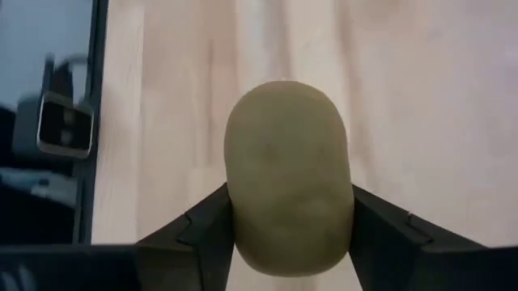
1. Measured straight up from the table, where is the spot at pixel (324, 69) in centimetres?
0.0 centimeters
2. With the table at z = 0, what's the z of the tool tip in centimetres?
8.3 centimeters
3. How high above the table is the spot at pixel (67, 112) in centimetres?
3.2 centimeters
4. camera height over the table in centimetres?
19.4 centimeters
